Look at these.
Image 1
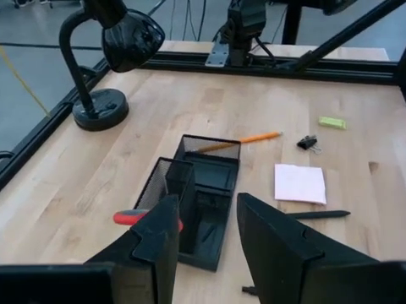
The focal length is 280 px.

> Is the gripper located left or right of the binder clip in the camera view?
Left.
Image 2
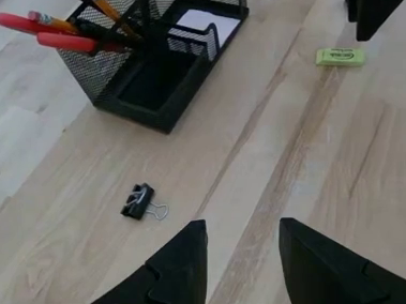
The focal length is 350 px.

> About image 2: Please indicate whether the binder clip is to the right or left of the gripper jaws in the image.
Left.
